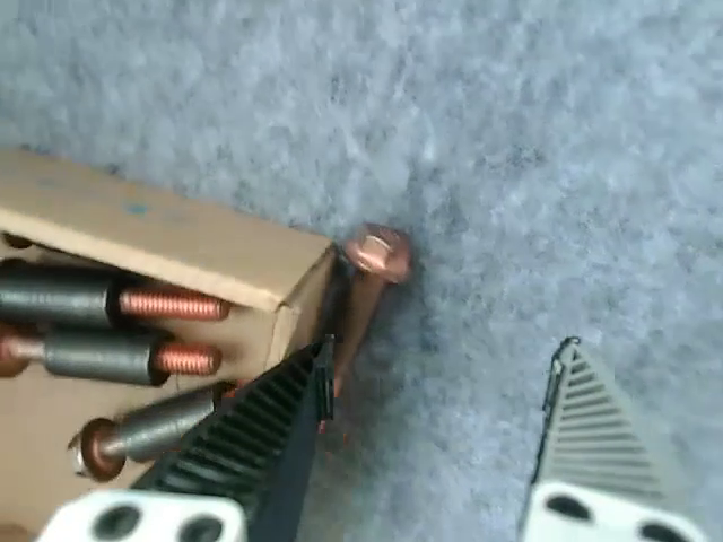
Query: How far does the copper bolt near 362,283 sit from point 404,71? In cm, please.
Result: 5.7 cm
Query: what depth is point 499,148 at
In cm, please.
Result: 13.6 cm
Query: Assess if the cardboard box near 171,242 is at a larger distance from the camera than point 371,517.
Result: No
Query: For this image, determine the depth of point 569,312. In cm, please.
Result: 14.6 cm
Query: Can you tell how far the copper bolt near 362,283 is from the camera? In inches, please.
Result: 5.5 in
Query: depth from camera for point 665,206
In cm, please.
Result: 13.5 cm
